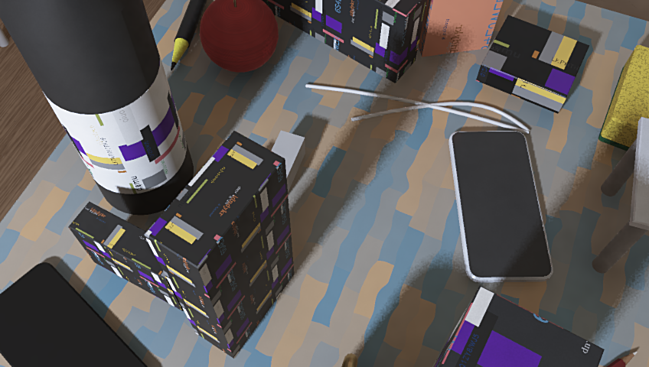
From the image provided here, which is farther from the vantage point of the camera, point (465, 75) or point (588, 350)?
point (465, 75)

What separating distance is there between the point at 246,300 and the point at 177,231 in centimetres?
12.0

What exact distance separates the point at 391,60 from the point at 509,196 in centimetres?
17.6

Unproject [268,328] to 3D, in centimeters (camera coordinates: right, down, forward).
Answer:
(-4.7, 12.1, 54.8)

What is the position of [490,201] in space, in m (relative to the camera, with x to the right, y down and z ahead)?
(0.152, 0.016, 0.601)

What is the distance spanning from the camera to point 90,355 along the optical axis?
52.7 cm

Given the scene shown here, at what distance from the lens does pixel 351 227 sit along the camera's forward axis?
0.596 meters

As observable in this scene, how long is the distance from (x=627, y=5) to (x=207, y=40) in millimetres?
752

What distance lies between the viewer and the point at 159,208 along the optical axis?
59.7cm

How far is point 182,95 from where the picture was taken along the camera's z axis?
0.669 metres

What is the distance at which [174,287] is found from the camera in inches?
17.70

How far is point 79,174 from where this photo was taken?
621 millimetres

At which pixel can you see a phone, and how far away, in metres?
(499, 208), 0.598 metres

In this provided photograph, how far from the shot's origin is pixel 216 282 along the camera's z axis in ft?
1.347

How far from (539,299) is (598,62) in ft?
0.930

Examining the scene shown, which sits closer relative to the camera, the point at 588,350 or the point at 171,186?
the point at 588,350

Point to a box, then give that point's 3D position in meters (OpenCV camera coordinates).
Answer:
[122, 251], at (-0.155, 0.052, 0.505)

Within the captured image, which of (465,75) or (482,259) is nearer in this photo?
(482,259)

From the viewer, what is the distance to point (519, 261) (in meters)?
0.572
